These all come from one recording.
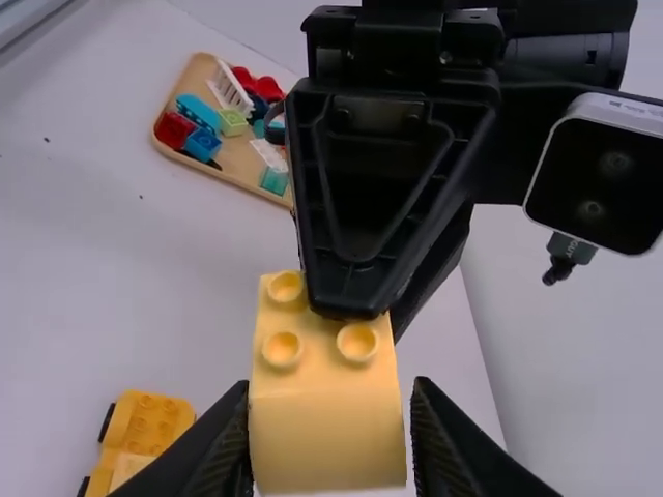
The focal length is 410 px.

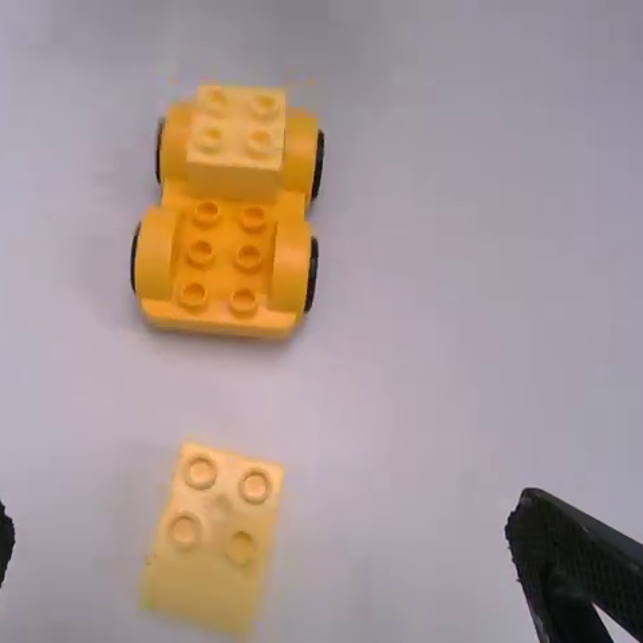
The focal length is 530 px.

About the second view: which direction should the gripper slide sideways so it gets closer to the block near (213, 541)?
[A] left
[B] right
[A]
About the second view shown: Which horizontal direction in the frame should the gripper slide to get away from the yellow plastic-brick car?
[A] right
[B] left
[A]
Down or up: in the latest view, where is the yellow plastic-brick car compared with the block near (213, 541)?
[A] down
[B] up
[B]
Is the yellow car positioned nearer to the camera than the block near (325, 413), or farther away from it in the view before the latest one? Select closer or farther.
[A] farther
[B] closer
[A]
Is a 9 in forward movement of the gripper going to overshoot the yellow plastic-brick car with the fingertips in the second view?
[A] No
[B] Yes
[B]
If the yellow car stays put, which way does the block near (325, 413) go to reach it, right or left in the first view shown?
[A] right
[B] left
[B]
